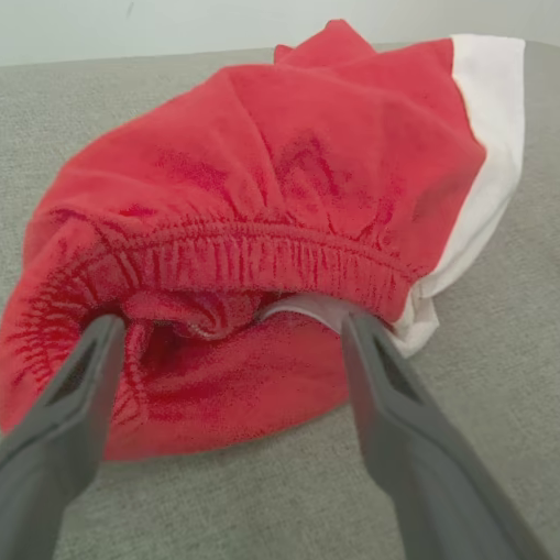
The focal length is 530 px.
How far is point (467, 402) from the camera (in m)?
0.191
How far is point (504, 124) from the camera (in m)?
0.206
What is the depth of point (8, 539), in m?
0.066
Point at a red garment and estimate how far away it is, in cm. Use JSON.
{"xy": [276, 189], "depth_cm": 14.5}
